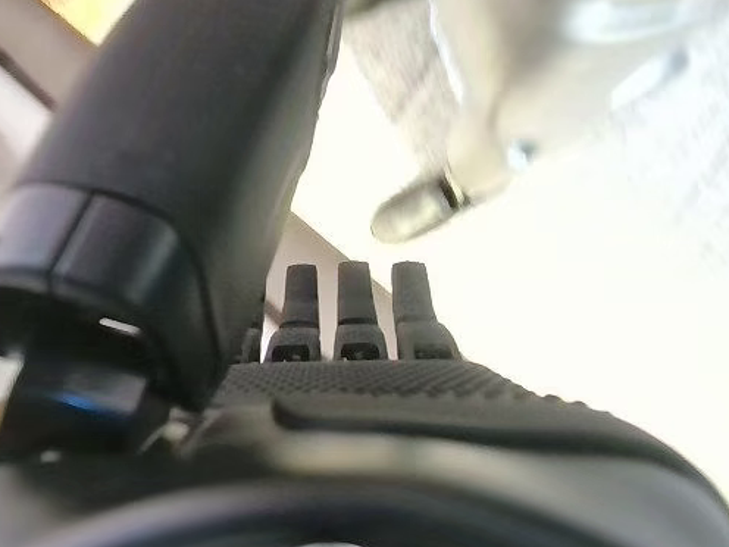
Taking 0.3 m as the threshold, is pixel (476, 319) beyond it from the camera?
Yes.
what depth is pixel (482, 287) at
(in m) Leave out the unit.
0.625
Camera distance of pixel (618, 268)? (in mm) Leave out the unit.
612
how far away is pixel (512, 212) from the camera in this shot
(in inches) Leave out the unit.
24.2
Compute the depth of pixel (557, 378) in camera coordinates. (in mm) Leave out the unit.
631
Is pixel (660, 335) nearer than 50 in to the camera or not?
Yes.
